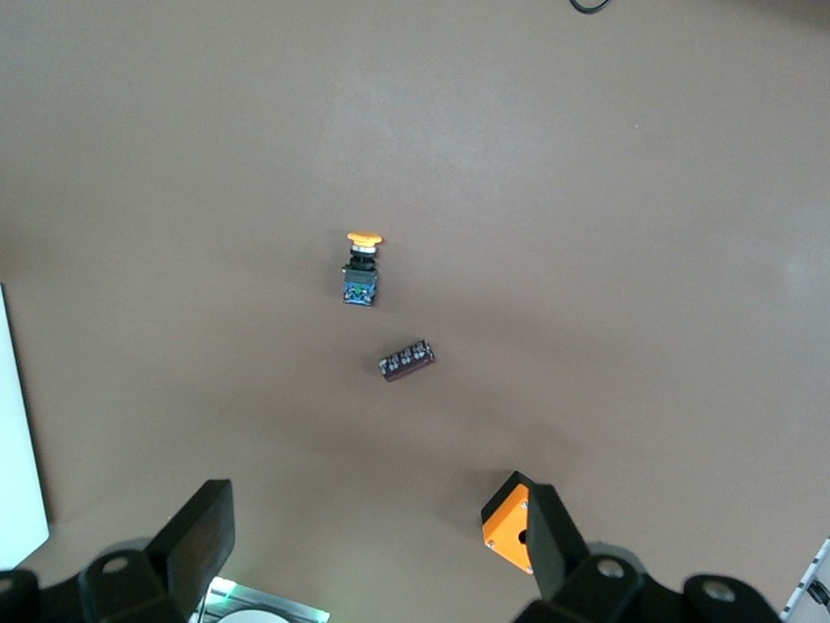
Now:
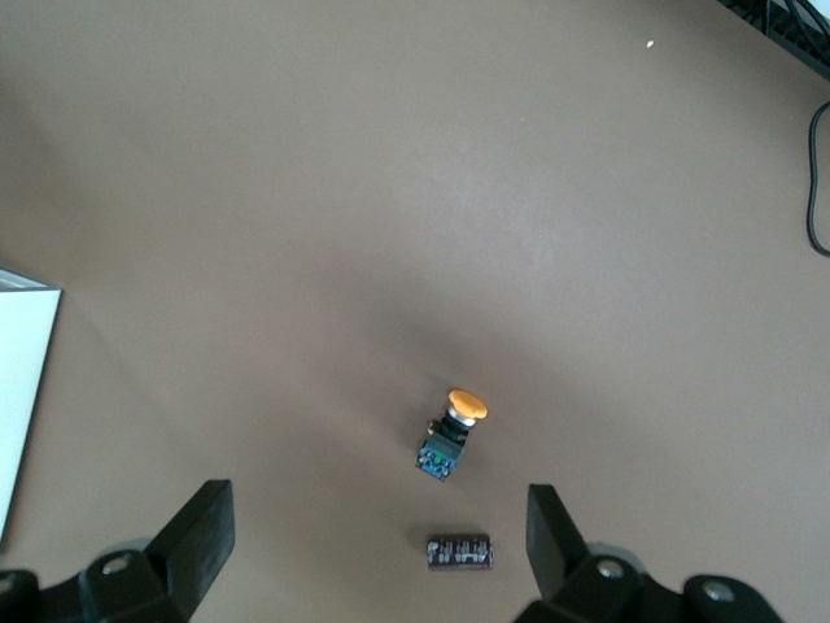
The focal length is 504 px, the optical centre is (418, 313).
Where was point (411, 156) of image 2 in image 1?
[243, 54]
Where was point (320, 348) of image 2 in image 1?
[235, 243]
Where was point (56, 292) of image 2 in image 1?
out of view
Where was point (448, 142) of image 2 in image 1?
[267, 31]
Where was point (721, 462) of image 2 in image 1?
[573, 209]
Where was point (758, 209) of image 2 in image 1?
out of view
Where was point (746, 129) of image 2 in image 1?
out of view
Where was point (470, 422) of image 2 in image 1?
[371, 250]
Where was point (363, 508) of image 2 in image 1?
[321, 359]
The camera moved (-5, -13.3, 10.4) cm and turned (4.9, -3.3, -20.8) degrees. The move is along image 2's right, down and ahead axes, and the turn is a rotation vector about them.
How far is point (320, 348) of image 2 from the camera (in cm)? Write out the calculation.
In image 1: (235, 243)
Lens distortion: small
With the camera's turn undone = (235, 243) rotated by (-4.9, 3.3, 20.8) degrees = (297, 233)
Parallax in y = 233 - 348 = -115 px
Pixels from centre = 233 - 313 = -80 px
Depth = (focal length * move down - pixels from centre * move ahead) / parallax = (504 * (-13.3) - (-80) * 10.4) / (-115) = (-6703.2 - (-832)) / (-115) = -5871.2 / (-115) = 51.1 cm
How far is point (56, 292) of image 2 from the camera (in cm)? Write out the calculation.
In image 1: out of view, so can't triangulate
Depth: about 54.1 cm
